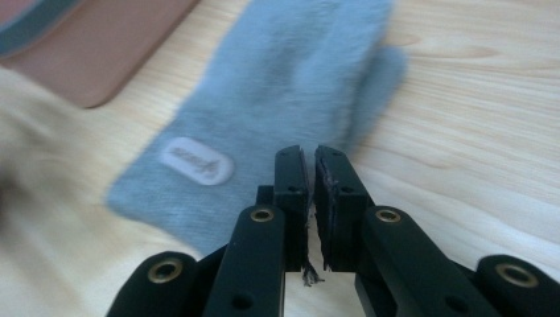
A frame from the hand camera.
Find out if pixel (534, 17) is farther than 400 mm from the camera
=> No.
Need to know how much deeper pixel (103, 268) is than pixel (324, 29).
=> 31 mm.
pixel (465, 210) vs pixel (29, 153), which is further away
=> Pixel (29, 153).
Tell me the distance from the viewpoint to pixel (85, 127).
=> 258 mm.
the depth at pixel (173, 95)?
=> 250 mm.
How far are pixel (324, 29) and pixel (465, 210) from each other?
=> 124 mm.
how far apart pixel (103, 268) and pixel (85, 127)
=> 136 mm.
